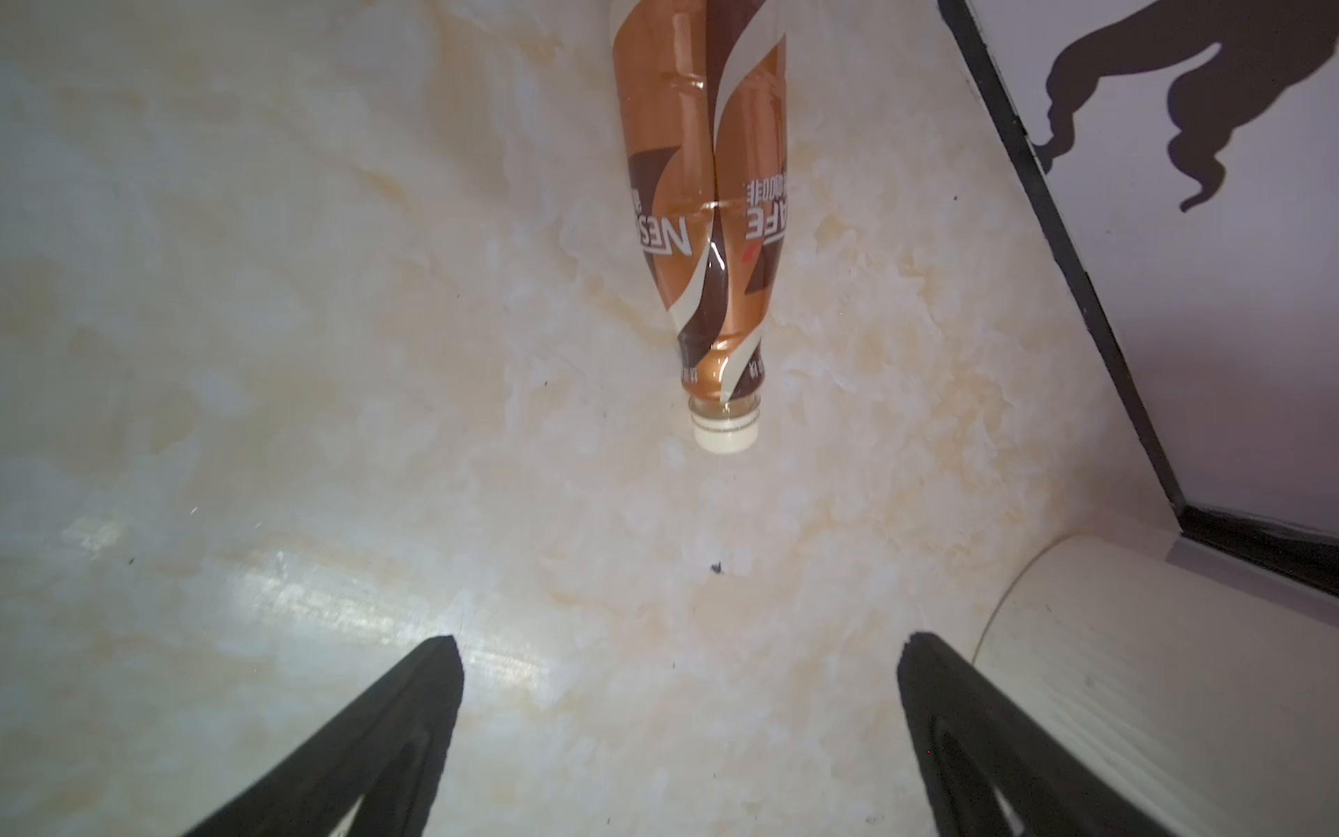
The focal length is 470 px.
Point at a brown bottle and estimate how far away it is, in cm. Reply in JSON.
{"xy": [699, 54], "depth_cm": 14.1}
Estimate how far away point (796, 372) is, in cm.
26.0
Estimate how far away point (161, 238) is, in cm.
14.5
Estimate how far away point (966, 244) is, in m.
0.292
